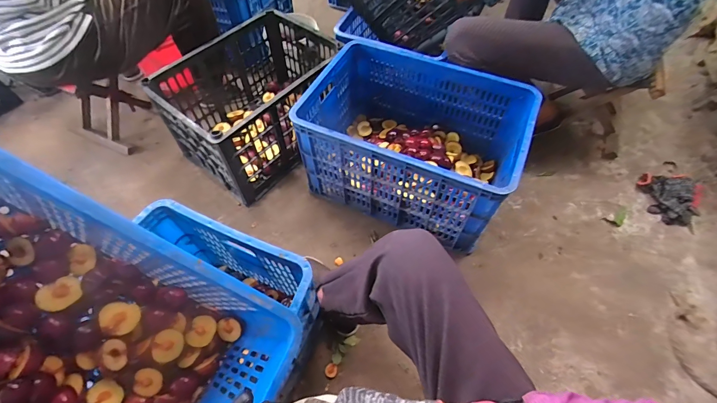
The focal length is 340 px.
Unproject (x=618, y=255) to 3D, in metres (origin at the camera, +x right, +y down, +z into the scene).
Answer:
(0.702, 0.146, 0.916)

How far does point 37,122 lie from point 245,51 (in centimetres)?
83.6

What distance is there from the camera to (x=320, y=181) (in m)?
0.99

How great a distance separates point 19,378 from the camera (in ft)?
1.56

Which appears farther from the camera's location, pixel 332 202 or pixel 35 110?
pixel 35 110

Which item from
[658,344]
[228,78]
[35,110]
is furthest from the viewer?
[35,110]

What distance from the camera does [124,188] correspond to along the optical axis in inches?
43.11

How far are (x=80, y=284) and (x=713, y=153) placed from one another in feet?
5.46

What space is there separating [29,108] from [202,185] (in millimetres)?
793

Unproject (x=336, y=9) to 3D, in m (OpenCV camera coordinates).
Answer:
(-0.113, -0.961, 1.703)

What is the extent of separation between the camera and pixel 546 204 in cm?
102.8

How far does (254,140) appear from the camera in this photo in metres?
0.93

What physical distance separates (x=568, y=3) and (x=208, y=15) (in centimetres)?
109.9

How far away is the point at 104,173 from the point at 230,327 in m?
0.86

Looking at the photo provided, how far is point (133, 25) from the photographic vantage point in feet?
3.04

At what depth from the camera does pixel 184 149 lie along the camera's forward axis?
3.593ft

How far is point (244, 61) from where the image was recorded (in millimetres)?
1153

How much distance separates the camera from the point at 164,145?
44.66 inches

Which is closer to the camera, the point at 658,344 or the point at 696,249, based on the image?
the point at 658,344

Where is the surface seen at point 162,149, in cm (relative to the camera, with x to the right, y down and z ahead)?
(-65.1, -17.3, 112.7)

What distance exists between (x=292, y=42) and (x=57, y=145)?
897mm

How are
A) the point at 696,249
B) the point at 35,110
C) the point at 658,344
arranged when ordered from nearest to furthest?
the point at 658,344 < the point at 696,249 < the point at 35,110

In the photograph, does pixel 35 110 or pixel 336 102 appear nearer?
pixel 336 102
